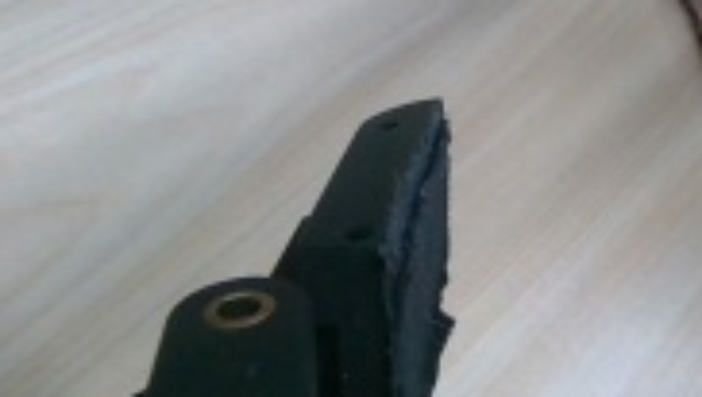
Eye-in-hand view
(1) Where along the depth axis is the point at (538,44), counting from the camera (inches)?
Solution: 10.5 in
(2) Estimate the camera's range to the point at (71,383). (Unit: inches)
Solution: 8.1 in
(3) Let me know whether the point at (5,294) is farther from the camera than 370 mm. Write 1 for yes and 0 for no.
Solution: 0
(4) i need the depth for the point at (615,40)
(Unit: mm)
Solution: 276 mm
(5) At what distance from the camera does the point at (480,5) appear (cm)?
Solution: 26.5 cm
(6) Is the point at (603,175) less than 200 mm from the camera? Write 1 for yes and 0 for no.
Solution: 0
